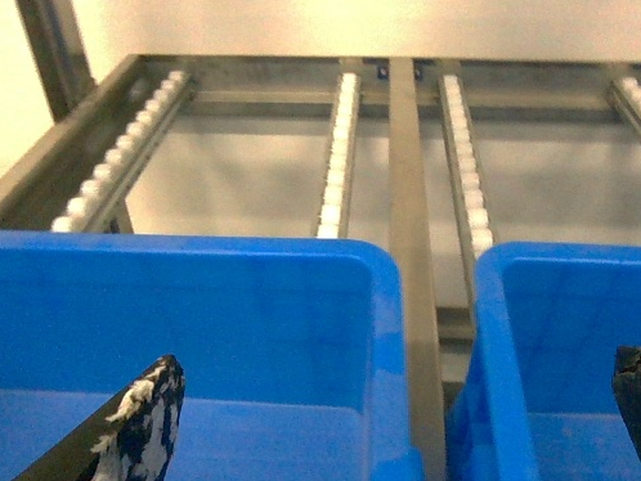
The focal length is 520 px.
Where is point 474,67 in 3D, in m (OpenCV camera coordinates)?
(0.250, -0.281, 0.836)

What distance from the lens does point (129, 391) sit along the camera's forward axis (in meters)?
0.087

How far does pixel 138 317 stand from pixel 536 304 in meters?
0.246

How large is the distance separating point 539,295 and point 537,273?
1.7 cm

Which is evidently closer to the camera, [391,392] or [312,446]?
[391,392]

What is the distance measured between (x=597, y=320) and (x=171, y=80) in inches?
29.88

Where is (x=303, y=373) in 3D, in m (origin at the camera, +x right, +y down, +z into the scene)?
(-0.012, 0.094, 0.362)

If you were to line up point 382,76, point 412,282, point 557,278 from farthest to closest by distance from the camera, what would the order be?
point 382,76
point 412,282
point 557,278

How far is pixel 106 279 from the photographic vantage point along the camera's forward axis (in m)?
0.319

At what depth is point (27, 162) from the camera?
26.87 inches

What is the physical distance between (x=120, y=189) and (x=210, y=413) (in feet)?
1.340

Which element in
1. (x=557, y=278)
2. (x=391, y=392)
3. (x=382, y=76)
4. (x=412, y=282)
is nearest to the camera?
(x=391, y=392)

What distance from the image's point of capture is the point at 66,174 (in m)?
0.717

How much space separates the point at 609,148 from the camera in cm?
87.9

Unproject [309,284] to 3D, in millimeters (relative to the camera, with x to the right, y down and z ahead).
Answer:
(-6, 26, 303)

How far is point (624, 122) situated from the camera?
787mm

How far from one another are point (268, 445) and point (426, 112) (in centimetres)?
62.8

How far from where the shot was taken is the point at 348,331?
0.325 metres

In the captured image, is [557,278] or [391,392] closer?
[391,392]

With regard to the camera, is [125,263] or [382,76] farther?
[382,76]

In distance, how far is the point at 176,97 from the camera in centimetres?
84.9

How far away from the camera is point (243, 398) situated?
390 millimetres

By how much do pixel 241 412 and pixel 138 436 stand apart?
12.65 inches
